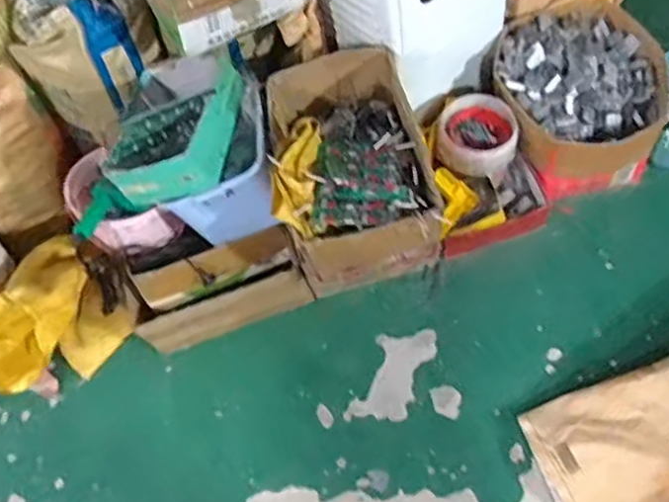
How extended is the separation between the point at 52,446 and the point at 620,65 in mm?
1487

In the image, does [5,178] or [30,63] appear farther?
[5,178]

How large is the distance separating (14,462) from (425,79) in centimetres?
123.1

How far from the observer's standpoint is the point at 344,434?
1.364m

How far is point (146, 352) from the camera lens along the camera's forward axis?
4.815ft

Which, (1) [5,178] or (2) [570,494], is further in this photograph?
(1) [5,178]

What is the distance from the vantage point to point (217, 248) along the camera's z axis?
133.6 centimetres

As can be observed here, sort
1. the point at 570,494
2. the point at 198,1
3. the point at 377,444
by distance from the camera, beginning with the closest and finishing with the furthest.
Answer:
the point at 198,1 < the point at 570,494 < the point at 377,444

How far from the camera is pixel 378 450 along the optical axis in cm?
133.7

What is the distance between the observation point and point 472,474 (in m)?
1.282

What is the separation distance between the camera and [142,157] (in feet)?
4.097

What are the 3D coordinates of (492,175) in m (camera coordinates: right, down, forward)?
(0.365, -0.173, 1.455)

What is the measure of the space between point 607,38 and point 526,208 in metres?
0.415

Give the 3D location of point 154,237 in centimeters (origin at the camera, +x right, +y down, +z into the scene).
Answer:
(-35.5, -2.7, 133.2)

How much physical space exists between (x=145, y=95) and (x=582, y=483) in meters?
1.130

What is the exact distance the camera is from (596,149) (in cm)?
138.3

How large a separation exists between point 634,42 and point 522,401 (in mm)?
830

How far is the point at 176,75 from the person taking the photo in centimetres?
133.9

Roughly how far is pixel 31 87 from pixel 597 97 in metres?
1.168

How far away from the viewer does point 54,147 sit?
4.859ft

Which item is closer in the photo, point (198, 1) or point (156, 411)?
point (198, 1)

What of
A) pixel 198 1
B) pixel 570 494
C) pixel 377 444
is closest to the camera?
pixel 198 1

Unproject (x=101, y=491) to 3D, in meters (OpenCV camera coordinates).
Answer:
(-0.481, 0.502, 1.398)
